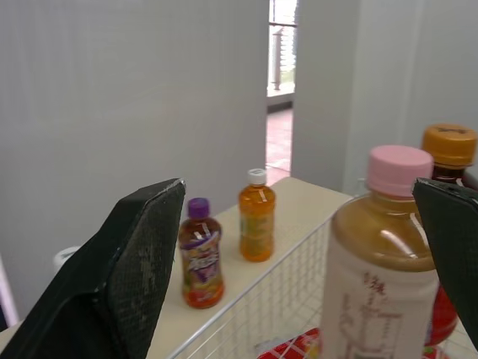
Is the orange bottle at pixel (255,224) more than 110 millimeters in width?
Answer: No.
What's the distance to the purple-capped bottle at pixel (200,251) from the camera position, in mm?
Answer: Approximately 432 millimeters.
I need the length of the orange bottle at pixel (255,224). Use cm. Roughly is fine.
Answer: Approximately 16 centimeters.
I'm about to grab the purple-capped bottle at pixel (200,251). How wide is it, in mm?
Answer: Approximately 52 millimeters.
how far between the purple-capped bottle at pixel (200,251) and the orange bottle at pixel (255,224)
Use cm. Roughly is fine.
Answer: Approximately 12 centimeters.
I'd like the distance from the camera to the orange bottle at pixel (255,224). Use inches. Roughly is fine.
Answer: Approximately 21 inches.
